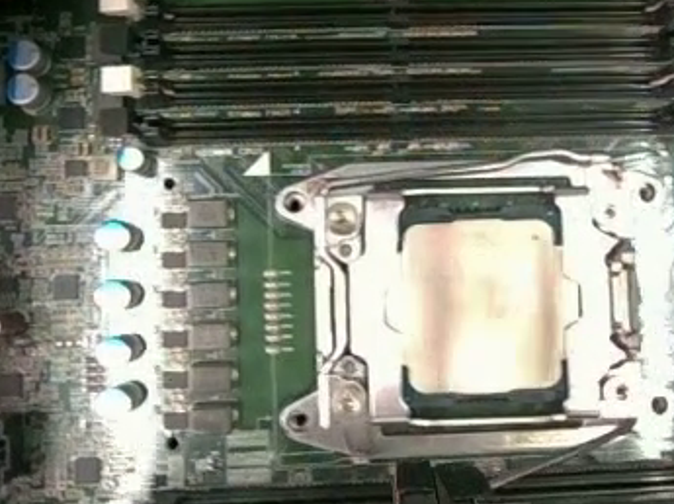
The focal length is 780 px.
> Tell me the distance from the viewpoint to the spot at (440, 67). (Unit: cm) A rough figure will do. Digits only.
20
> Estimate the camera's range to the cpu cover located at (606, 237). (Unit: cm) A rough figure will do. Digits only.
20
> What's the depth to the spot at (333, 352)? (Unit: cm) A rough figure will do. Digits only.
20
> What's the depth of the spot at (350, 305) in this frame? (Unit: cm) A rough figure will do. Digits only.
20
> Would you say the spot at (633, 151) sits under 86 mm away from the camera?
no
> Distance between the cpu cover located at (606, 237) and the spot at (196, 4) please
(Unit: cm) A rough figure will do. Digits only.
12
